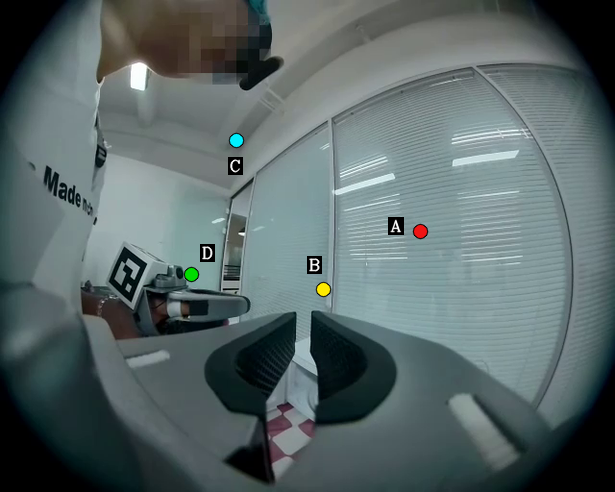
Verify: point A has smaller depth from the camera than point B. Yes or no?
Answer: yes
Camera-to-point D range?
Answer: 202.8 centimetres
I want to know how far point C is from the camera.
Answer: 255.2 centimetres
